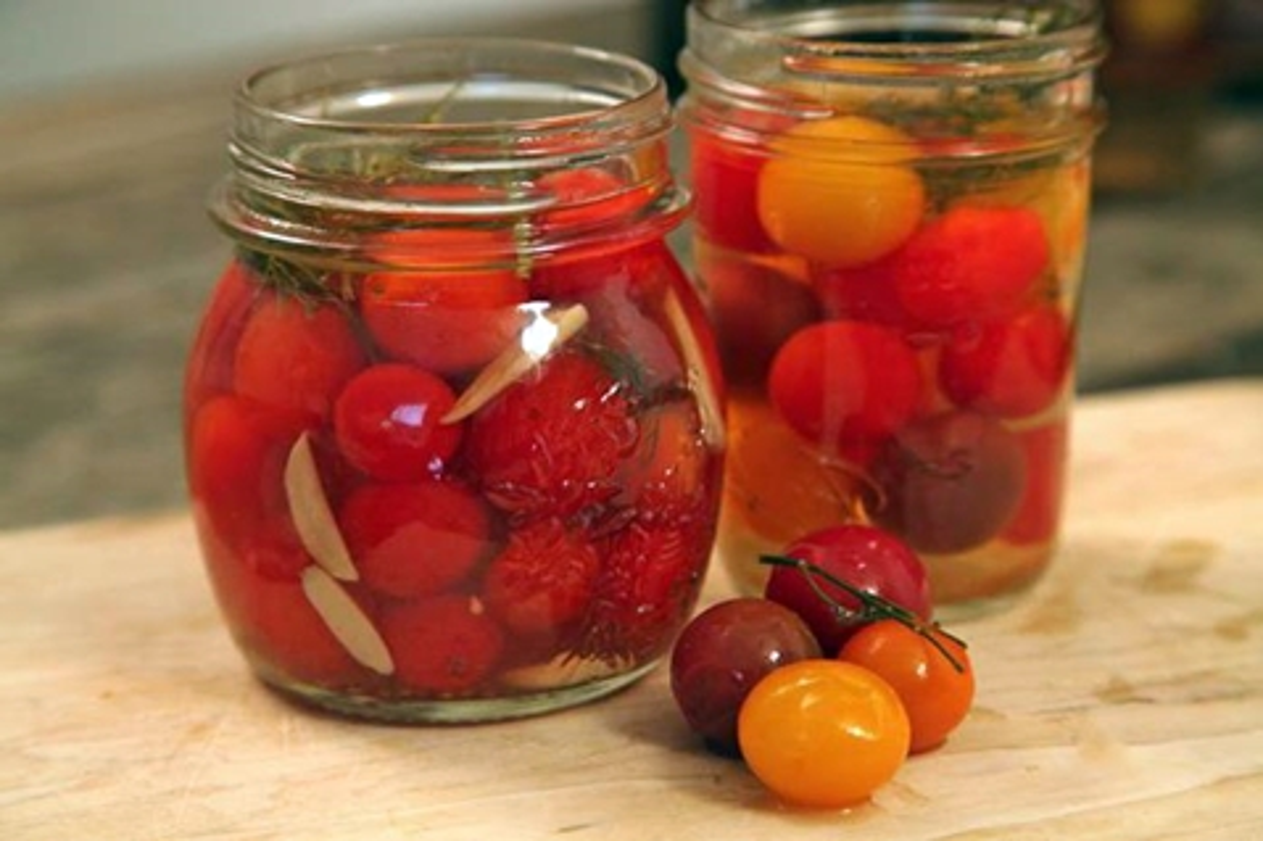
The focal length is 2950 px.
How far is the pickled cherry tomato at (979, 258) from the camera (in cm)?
54.1
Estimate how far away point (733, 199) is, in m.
0.56
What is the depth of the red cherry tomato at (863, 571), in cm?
52.4
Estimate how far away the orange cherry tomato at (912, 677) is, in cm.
50.9
